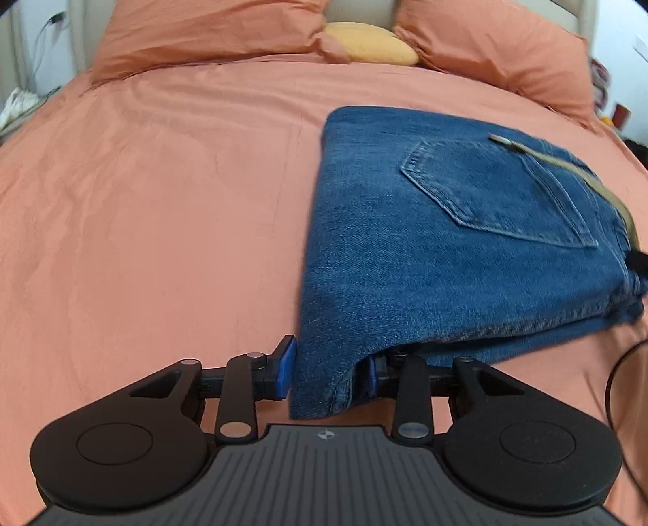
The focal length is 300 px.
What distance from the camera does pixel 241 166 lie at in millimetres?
242

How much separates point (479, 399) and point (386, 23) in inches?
38.04

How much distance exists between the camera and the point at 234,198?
216mm

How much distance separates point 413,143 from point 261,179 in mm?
129

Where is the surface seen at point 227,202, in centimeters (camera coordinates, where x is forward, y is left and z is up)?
(21.3, 7.2, 5.6)

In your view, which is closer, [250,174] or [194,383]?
[194,383]

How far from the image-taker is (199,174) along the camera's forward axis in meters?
0.234

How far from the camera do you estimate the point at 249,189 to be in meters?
0.224

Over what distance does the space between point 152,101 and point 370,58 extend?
466mm

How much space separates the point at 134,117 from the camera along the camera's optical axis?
33.2 cm

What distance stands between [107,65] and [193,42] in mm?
276

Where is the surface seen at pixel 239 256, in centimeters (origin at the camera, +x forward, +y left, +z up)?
(18.4, 5.3, 1.3)

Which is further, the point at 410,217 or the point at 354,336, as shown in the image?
the point at 410,217

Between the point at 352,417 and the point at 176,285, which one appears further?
the point at 176,285

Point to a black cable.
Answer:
[608,396]

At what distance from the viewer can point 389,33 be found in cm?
56.6

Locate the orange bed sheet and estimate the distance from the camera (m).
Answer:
(162, 202), 0.213 m

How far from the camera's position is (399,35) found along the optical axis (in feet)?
1.860

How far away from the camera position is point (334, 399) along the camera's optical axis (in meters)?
0.125
